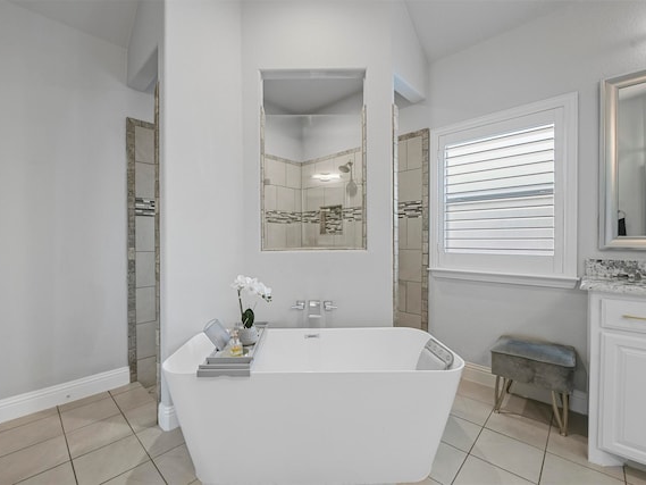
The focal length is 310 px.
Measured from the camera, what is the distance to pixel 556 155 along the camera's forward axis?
219 cm

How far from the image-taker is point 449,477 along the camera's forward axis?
1577 mm

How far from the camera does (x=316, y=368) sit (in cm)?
206

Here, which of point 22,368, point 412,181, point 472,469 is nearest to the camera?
point 472,469

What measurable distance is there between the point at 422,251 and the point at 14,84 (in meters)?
3.22

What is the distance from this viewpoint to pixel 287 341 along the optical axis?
2082 millimetres

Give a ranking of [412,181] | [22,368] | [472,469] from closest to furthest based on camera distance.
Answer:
[472,469] < [22,368] < [412,181]

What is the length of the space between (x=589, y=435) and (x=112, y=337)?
3.15m

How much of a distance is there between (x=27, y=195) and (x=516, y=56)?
3.55 m

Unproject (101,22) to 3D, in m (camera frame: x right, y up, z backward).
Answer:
(-1.62, 1.61, -2.23)

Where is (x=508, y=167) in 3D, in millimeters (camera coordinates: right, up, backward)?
(1371, 559, -2404)

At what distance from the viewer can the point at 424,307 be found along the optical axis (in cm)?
284

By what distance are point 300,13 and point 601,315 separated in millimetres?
2640

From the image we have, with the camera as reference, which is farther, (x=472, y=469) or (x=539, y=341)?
(x=539, y=341)

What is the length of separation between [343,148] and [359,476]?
200 cm

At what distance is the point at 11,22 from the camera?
194 centimetres

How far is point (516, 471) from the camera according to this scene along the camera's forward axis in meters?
1.63

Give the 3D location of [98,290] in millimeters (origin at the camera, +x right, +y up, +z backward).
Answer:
(-1716, -362, -2321)

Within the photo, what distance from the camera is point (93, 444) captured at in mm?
1740

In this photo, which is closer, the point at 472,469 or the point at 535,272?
the point at 472,469

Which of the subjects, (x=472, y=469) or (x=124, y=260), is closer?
(x=472, y=469)

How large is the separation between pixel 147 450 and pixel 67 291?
1.26 metres

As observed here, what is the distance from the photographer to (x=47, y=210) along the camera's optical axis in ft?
6.84
